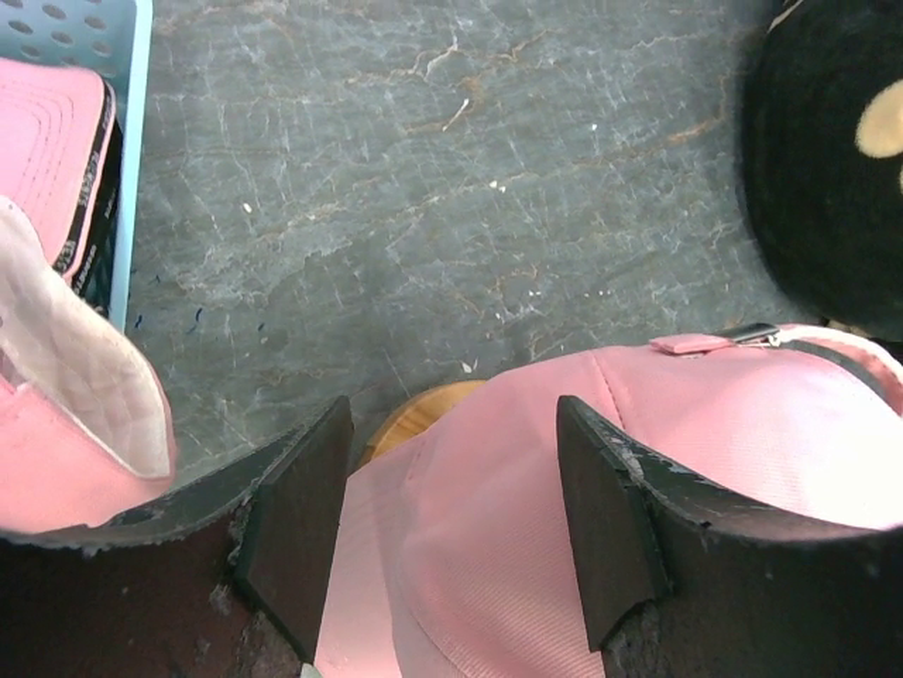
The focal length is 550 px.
To slide the basket @ [102, 36] toward the centre of the photo, which side of it should I push, left or right? left
To lose sight of the basket @ [102, 36] as quickly as possible by panning, which way should the camera go, left or right? right
